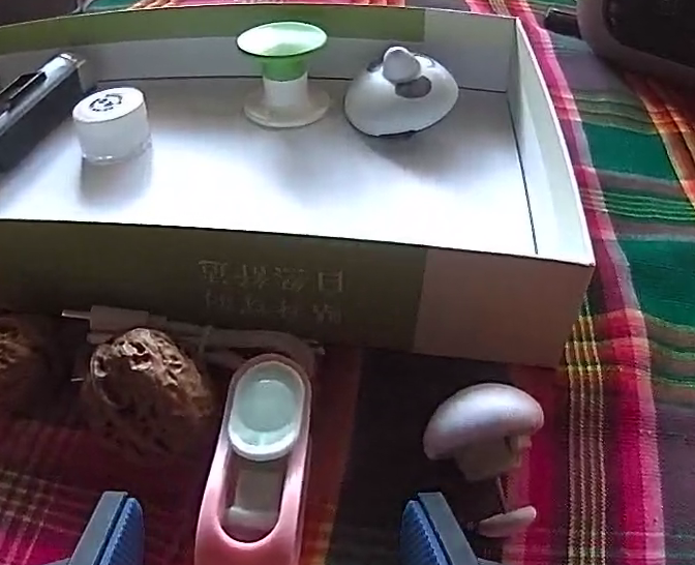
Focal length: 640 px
1. What's the camera depth reading for the shallow white box at <509, 296>? Use a full sentence.
Relative to the camera, the shallow white box at <509, 296> sits at a depth of 13.9 cm.
2. What is the distance between the shallow white box at <509, 296> and the pale green lens at <270, 413>, measured point to point? Use a full sentence.
The estimated distance from the pale green lens at <270, 413> to the shallow white box at <509, 296> is 5.9 cm.
3. Work out whether point <587, 311> or the pale green lens at <270, 413> is the more distant one. Use a full sentence.
As for point <587, 311> and the pale green lens at <270, 413>, the farther away is point <587, 311>.
4. What's the range from the camera to the small grey mushroom at <483, 425>? Use a full sentence.
The depth of the small grey mushroom at <483, 425> is 11.9 cm.
5. Is the gap between the camera and point <645, 365> smaller than 7 cm?
no
